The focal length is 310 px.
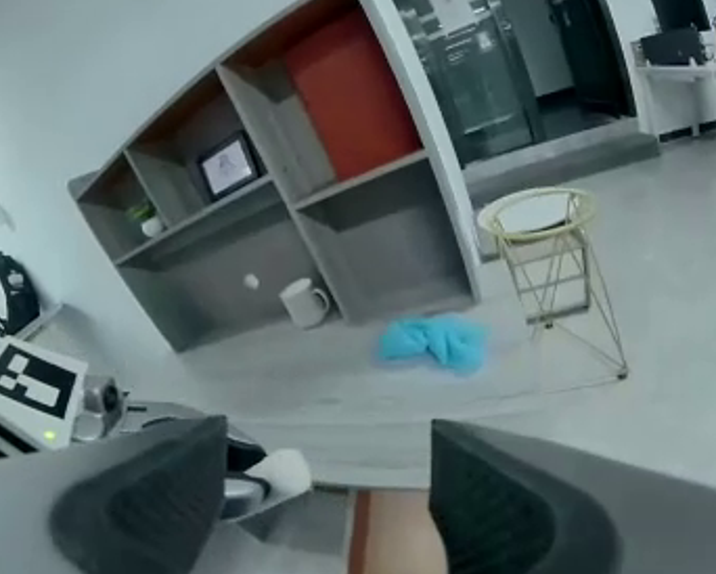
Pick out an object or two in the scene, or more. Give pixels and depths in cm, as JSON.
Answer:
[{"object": "drawer", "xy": [403, 552], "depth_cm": 83.9}]

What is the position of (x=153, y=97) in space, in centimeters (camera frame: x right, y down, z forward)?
(-49.4, -46.2, 60.4)

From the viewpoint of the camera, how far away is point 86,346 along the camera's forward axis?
1472mm

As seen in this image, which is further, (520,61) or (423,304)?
(520,61)

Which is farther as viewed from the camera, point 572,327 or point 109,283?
point 572,327

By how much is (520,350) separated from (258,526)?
1189 millimetres

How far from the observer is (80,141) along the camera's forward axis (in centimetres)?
71.8

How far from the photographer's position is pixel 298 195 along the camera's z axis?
56.6 centimetres

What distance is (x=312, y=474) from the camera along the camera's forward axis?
0.389 meters

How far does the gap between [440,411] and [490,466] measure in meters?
0.367

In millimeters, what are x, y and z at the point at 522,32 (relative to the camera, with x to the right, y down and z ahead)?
(1681, -2461, 2415)

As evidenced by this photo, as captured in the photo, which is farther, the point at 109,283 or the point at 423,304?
the point at 109,283

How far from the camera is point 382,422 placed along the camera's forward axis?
42.6 cm

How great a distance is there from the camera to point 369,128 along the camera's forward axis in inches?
20.86

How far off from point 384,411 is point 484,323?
217mm

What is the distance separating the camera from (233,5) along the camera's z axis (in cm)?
46.7

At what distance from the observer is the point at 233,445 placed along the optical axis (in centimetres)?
21.9

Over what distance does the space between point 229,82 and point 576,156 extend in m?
3.209
